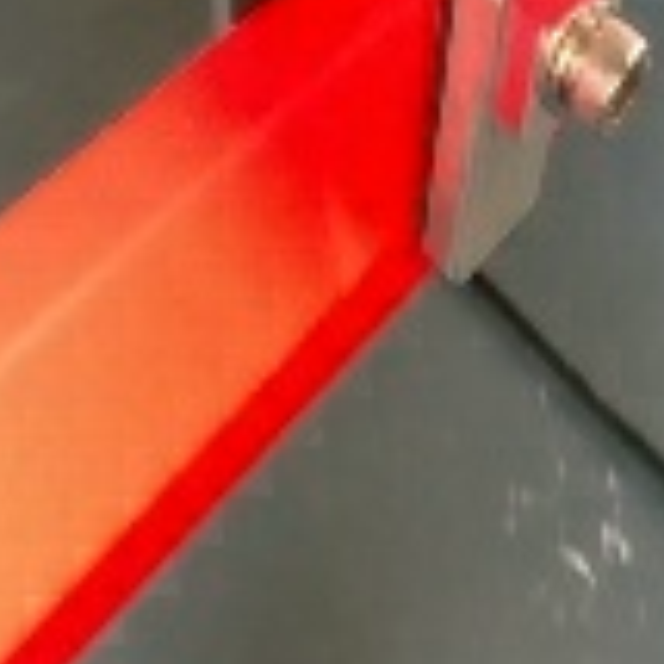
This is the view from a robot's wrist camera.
Q1. distance from camera to point 598,462? No need to be exact.
A1. About 14 in

Q2. distance from camera to point 567,480? No need to be exact.
A2. About 14 in

Q3. distance from camera to point 660,338? No need to be exact.
A3. About 13 in

Q4. distance from camera to point 338,152? No need to be exact.
A4. About 5 in

